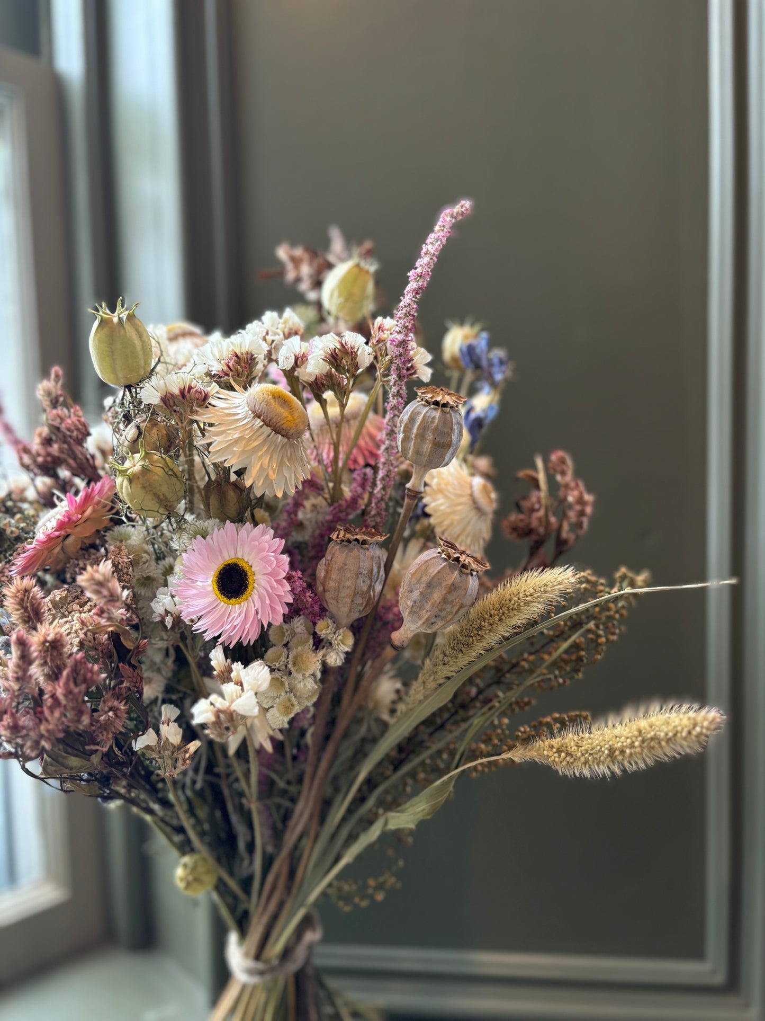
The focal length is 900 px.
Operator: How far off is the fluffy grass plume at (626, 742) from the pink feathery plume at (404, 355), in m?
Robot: Approximately 0.16 m
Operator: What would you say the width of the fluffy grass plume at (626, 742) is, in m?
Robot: Approximately 0.02 m
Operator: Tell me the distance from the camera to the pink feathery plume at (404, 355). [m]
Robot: Approximately 0.35 m
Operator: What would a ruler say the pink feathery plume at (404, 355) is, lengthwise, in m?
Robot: Approximately 0.13 m
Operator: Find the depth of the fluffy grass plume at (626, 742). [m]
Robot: Approximately 0.32 m
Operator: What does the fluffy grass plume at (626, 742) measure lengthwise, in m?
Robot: Approximately 0.08 m
